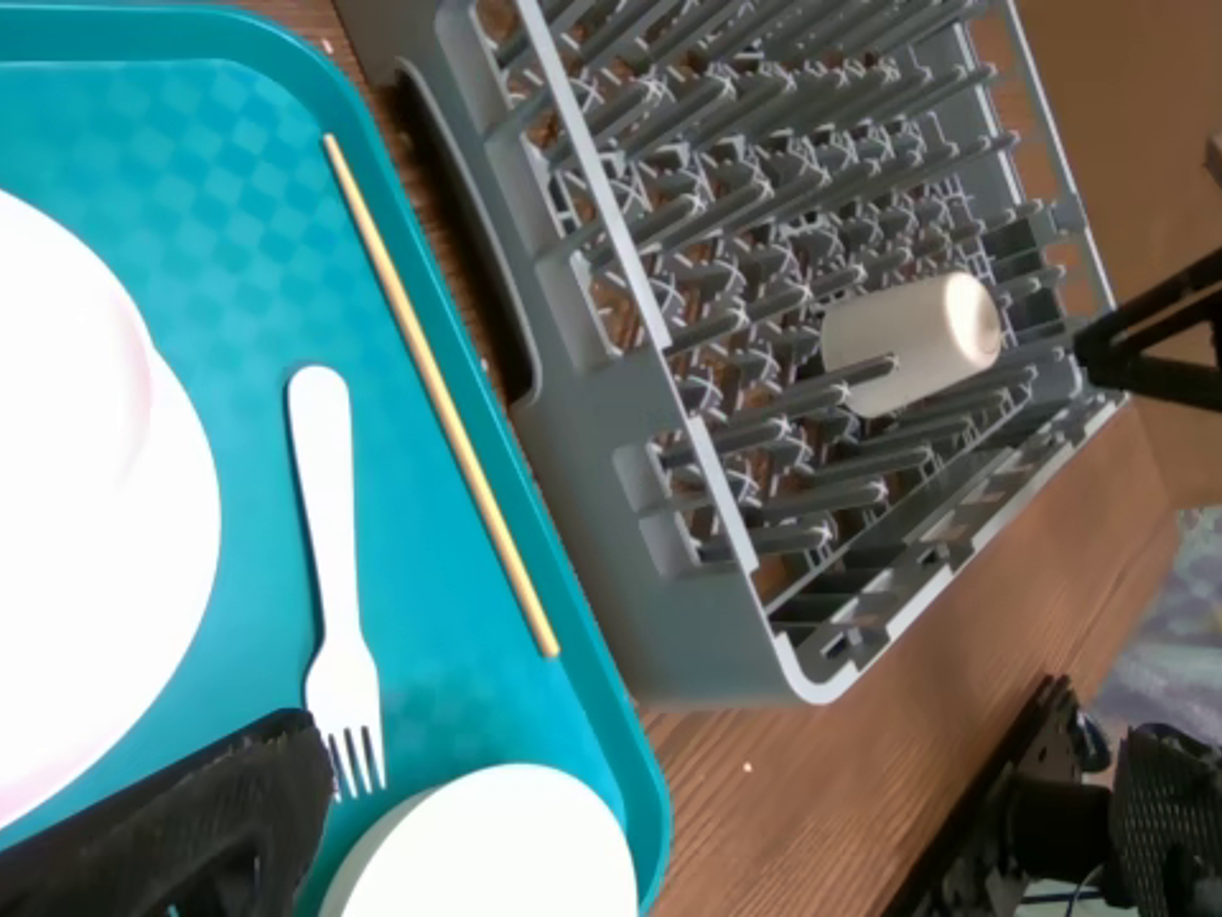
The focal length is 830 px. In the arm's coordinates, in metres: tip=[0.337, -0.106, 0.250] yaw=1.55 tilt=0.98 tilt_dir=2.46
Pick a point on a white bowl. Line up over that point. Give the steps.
White bowl: at (479, 854)
Where the gripper would land: (207, 702)
Error right in the picture: about 0.086 m
Error up in the picture: about -0.052 m
Picture right, in the arm's axes = (cos(yaw), sin(yaw)) = (cos(1.55), sin(1.55)) = (0.021, 1.000)
Picture up, in the arm's axes = (-sin(yaw), cos(yaw)) = (-1.000, 0.021)
Move = error right * picture right + error up * picture up = 0.086 * (0.021, 1.000) + (-0.052) * (-1.000, 0.021) = (0.054, 0.085) m
Goal = tip + move = (0.337, -0.106) + (0.054, 0.085) = (0.391, -0.021) m
Distance to move = sqrt(0.054^2 + 0.085^2) = 0.101 m
Lined up to begin with (within 0.02 m)? 0.101 >= 0.02, so no
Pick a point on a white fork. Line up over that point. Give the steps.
White fork: at (324, 574)
Where the gripper would land: (207, 702)
Error right in the picture: about 0.030 m
Error up in the picture: about 0.046 m
Picture right, in the arm's axes = (cos(yaw), sin(yaw)) = (cos(1.55), sin(1.55)) = (0.021, 1.000)
Picture up, in the arm's axes = (-sin(yaw), cos(yaw)) = (-1.000, 0.021)
Move = error right * picture right + error up * picture up = 0.030 * (0.021, 1.000) + 0.046 * (-1.000, 0.021) = (-0.045, 0.031) m
Goal = tip + move = (0.337, -0.106) + (-0.045, 0.031) = (0.292, -0.075) m
Distance to move = sqrt((-0.045)^2 + 0.031^2) = 0.055 m
Lined up to begin with (within 0.02 m)? 0.055 >= 0.02, so no
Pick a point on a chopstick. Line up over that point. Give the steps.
Chopstick: at (439, 396)
Where the gripper would land: (207, 702)
Error right in the picture: about 0.068 m
Error up in the picture: about 0.124 m
Picture right, in the arm's axes = (cos(yaw), sin(yaw)) = (cos(1.55), sin(1.55)) = (0.021, 1.000)
Picture up, in the arm's axes = (-sin(yaw), cos(yaw)) = (-1.000, 0.021)
Move = error right * picture right + error up * picture up = 0.068 * (0.021, 1.000) + 0.124 * (-1.000, 0.021) = (-0.123, 0.071) m
Goal = tip + move = (0.337, -0.106) + (-0.123, 0.071) = (0.214, -0.035) m
Distance to move = sqrt((-0.123)^2 + 0.071^2) = 0.142 m
Lined up to begin with (within 0.02 m)? 0.142 >= 0.02, so no
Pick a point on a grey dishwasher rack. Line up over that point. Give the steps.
Grey dishwasher rack: at (747, 587)
Where the gripper would land: (207, 702)
Error right in the picture: about 0.164 m
Error up in the picture: about 0.045 m
Picture right, in the arm's axes = (cos(yaw), sin(yaw)) = (cos(1.55), sin(1.55)) = (0.021, 1.000)
Picture up, in the arm's axes = (-sin(yaw), cos(yaw)) = (-1.000, 0.021)
Move = error right * picture right + error up * picture up = 0.164 * (0.021, 1.000) + 0.045 * (-1.000, 0.021) = (-0.042, 0.165) m
Goal = tip + move = (0.337, -0.106) + (-0.042, 0.165) = (0.295, 0.059) m
Distance to move = sqrt((-0.042)^2 + 0.165^2) = 0.170 m
Lined up to begin with (within 0.02 m)? 0.170 >= 0.02, so no
